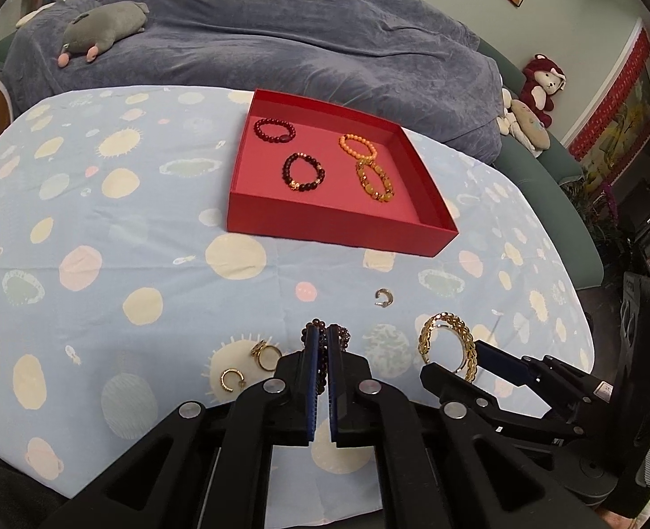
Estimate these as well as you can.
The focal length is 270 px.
1. Which is the far one, pixel x=129, y=405 or pixel x=135, y=104?
pixel x=135, y=104
2. Which is the far one, pixel x=399, y=354 or pixel x=459, y=110?
pixel x=459, y=110
3. Which is the far one, pixel x=282, y=136 or pixel x=509, y=184?
pixel x=509, y=184
4. I'd like to know the distance between pixel x=509, y=184 and pixel x=509, y=434. Measure in cm.
73.8 centimetres
5. How far off is pixel x=509, y=434 from whoever took this picture, in cm?
8.9 centimetres
